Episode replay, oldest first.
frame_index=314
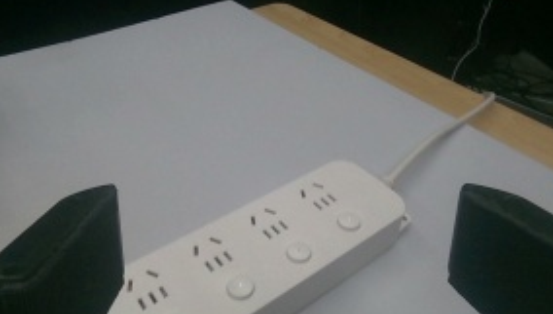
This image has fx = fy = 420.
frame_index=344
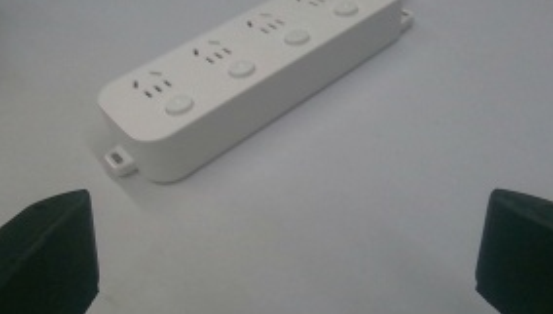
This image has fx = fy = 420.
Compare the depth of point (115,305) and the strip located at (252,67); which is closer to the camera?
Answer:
Point (115,305)
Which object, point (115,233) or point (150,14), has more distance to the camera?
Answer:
Point (150,14)
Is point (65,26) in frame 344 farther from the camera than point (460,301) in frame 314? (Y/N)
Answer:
Y
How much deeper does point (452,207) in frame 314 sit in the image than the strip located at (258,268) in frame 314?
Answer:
Approximately 0.096 m
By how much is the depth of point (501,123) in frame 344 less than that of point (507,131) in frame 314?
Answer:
0.205 m
